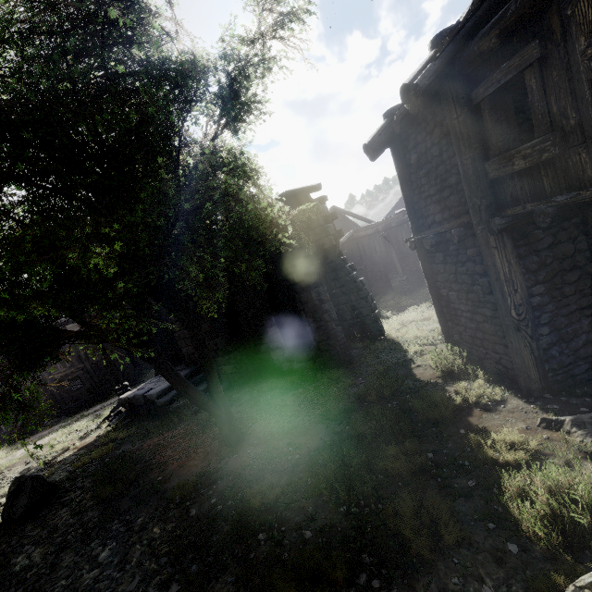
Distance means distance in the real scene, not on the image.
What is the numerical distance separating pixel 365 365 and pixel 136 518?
7.68 meters

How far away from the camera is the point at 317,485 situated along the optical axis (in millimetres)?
5402

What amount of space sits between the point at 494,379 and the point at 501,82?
5893 millimetres

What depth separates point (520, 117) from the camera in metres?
7.94

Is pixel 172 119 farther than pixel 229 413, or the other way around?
pixel 229 413

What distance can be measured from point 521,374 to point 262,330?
9.22 m

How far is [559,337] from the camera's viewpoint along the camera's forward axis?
5.84 meters

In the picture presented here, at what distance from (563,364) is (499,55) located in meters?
5.66

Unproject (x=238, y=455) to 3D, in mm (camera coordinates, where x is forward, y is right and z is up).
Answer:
(7430, -1451, -4005)

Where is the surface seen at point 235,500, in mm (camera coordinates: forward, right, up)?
(5762, -1179, -3988)

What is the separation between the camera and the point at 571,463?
4301 mm

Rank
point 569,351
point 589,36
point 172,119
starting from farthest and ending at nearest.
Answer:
point 569,351
point 172,119
point 589,36

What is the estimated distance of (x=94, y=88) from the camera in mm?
4883

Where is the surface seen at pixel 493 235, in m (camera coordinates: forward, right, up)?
(5.56, 3.71, 1.14)

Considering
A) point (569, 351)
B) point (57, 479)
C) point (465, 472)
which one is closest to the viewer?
point (465, 472)

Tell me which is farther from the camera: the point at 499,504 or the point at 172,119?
the point at 172,119

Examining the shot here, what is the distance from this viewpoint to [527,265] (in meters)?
5.77

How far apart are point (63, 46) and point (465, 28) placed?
597cm

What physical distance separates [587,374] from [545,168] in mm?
4319

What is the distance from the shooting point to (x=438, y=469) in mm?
4738

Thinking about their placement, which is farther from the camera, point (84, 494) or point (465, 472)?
point (84, 494)

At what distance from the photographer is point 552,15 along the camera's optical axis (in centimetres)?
370

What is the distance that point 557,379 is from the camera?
5.87 m
